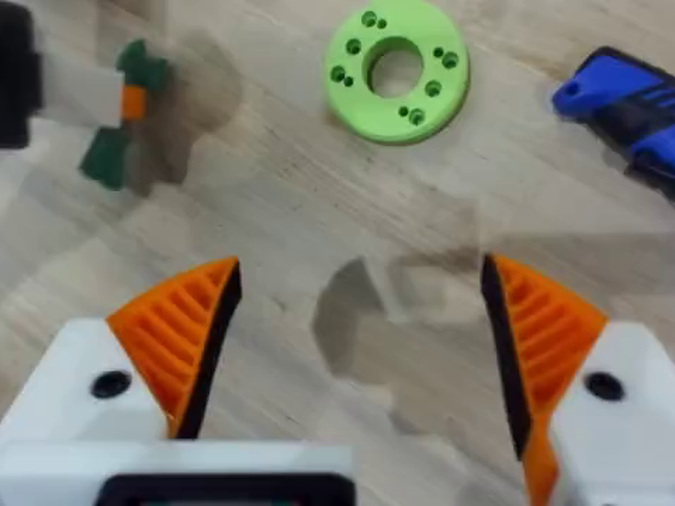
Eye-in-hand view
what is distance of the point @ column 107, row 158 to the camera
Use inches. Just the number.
13.6

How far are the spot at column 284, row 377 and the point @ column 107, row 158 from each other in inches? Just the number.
7.5

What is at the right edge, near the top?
It is a blue and black object that looks like a utility knife or similar tool handle.

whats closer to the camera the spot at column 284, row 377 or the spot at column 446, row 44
spot at column 446, row 44

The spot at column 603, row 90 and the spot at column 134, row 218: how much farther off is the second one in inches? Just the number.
4.3

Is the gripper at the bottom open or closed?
Open

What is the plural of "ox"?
Oxen

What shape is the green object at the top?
It is a flat, round ring with a hole in the middle and smaller holes around it.

